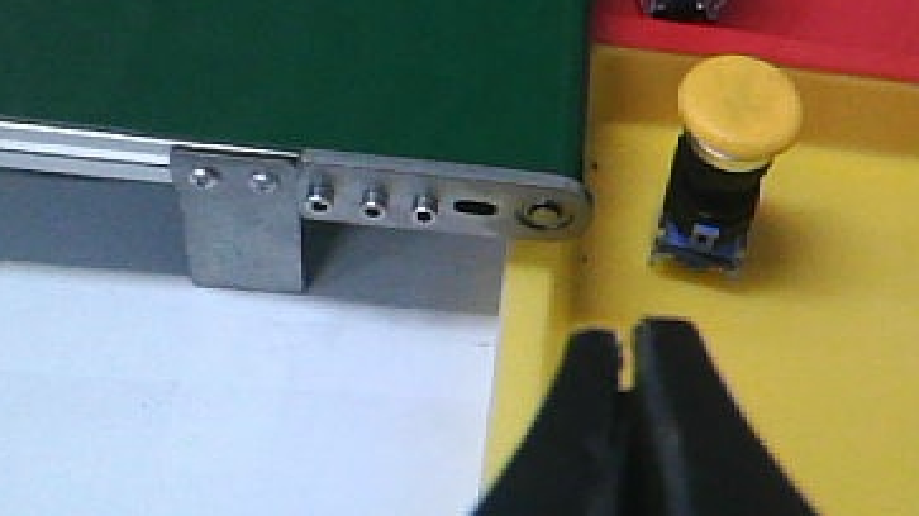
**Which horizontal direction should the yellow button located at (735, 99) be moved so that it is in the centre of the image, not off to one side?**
Left.

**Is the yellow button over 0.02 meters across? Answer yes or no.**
Yes.

